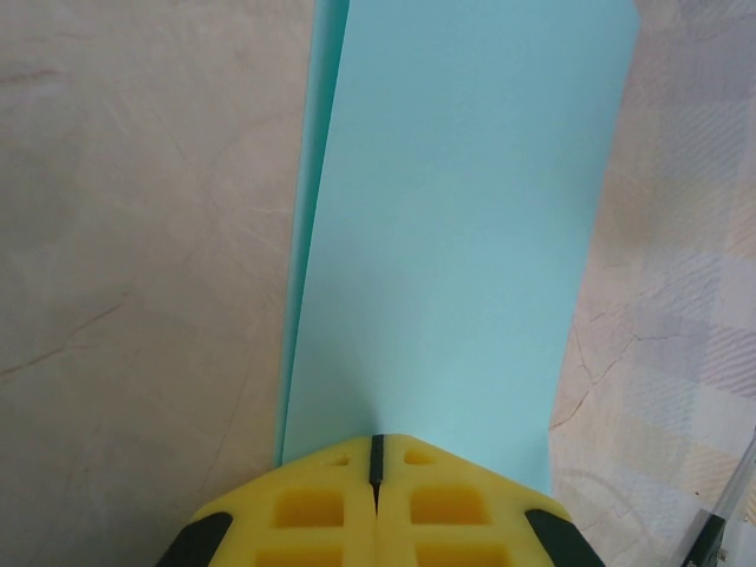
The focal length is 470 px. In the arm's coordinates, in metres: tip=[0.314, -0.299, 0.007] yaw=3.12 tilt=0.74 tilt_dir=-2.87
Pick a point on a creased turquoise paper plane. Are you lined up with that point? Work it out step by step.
Creased turquoise paper plane: at (476, 106)
Going straight down, the gripper lands at: (375, 460)
Offset right in the image: about 0.018 m
Offset up in the image: about 0.067 m
Image right, in the arm's axes = (cos(yaw), sin(yaw)) = (cos(3.12), sin(3.12)) = (-1.000, 0.022)
Image up, in the arm's axes = (-sin(yaw), cos(yaw)) = (-0.022, -1.000)
Move = offset right * image right + offset up * image up = 0.018 * (-1.000, 0.022) + 0.067 * (-0.022, -1.000) = (-0.019, -0.067) m
Goal = tip + move = (0.314, -0.299) + (-0.019, -0.067) = (0.295, -0.366) m
Distance to move = sqrt((-0.019)^2 + (-0.067)^2) = 0.070 m
Lined up (within 0.02 m)? 0.070 >= 0.02, so no
